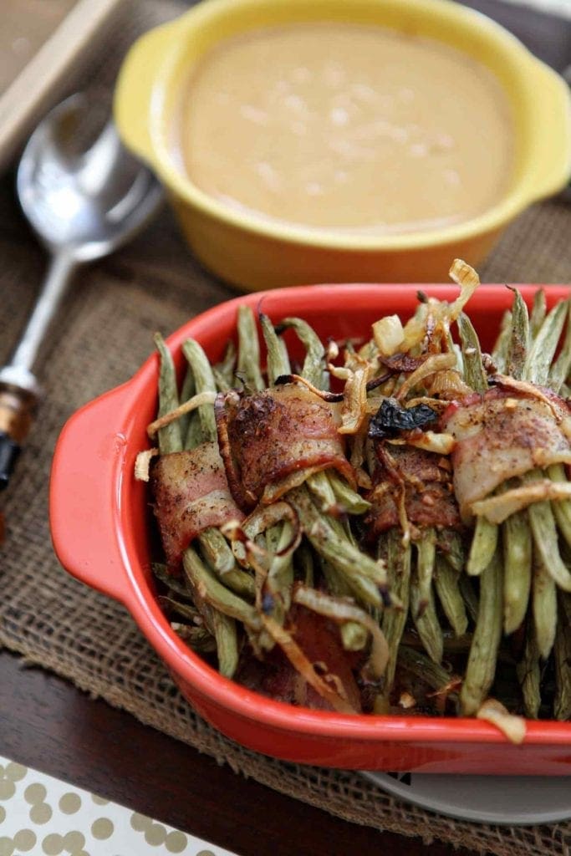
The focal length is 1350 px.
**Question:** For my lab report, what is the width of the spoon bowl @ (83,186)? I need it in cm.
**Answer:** 5.3

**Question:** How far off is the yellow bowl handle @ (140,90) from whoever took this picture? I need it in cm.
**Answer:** 46.2

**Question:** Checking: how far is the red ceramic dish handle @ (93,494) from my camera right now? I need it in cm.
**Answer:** 35.5

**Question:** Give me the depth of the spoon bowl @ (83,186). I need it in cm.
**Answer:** 49.1

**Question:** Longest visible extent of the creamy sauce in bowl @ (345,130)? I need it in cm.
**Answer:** 12.2

